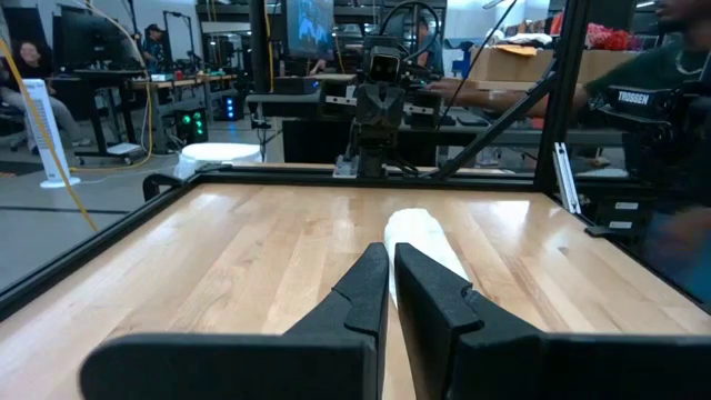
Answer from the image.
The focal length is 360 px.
How much is the distance from pixel 92,277 to pixel 72,233 in metres? Round it. Use a full sentence.
Answer: Measured point to point, pixel 92,277 and pixel 72,233 are 2.5 m apart.
Camera-wise, pixel 499,253 or pixel 93,149, which is closer? Use a full sentence.
Answer: Comparing how far pixel 499,253 and pixel 93,149 are from the camera, the nearer is pixel 499,253.
Distance of pixel 72,233 from the lens in metres? Round it. Use a full sentence.
Answer: Pixel 72,233 lies at roughly 2.3 m from the camera.
How far into the scene is pixel 1,256, counting from the camera in metres? Round it. Use a full sentence.
Answer: Along the camera's viewing axis, pixel 1,256 is 2.1 m out.
Distance of pixel 42,51 from the lens in metres? Round it. Use a full sentence.
Answer: The camera sees pixel 42,51 at a depth of 3.6 m.
Give the depth of pixel 92,277 relative to the camera. In metres, please. Round it. Use a full sentence.
Answer: The depth of pixel 92,277 is 0.4 m.
Looking at this photo, what's the depth of pixel 503,268 in metres? Round it. Use a full sentence.
Answer: The camera is separated from pixel 503,268 by 0.4 m.
